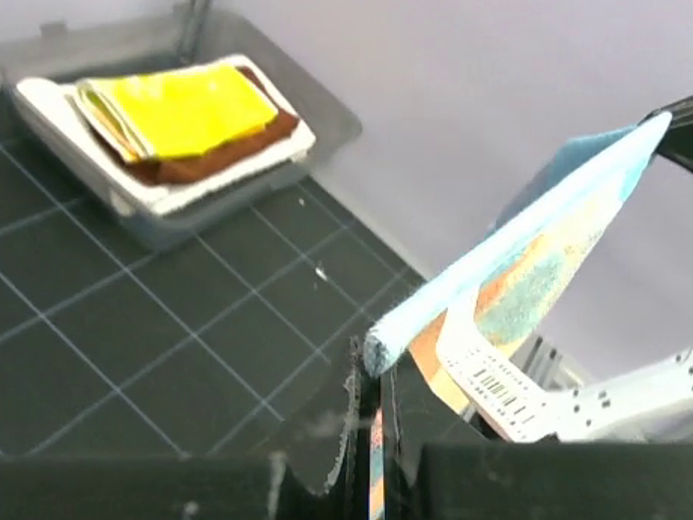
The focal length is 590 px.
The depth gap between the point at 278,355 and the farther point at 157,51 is 23.6 cm.
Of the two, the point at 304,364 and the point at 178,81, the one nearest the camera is the point at 304,364.
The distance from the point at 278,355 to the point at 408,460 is 63.9 cm.
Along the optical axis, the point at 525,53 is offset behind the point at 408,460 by 68.8 cm.
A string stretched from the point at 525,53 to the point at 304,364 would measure 48.7 cm.
